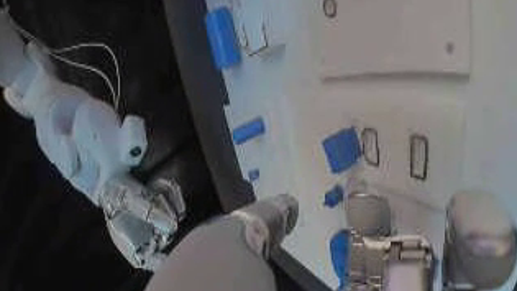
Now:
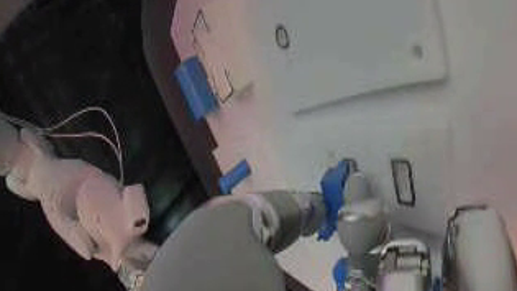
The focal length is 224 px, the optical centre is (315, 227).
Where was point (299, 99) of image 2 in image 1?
[333, 66]
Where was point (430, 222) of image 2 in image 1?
[438, 199]
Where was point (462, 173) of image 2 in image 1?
[469, 159]
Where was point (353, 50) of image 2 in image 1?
[395, 33]
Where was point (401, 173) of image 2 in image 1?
[418, 149]
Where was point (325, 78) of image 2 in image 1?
[364, 51]
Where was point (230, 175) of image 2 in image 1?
[242, 129]
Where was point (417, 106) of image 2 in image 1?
[440, 93]
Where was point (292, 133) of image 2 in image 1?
[317, 98]
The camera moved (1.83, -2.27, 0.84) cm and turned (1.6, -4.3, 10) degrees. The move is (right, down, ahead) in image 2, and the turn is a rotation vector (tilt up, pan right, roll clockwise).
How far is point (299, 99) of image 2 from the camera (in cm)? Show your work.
In image 1: (333, 66)
Lens distortion: too large to triangulate
Depth ≈ 13.7 cm
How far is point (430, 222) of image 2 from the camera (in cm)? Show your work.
In image 1: (438, 199)
Lens distortion: too large to triangulate
Depth ≈ 11.5 cm
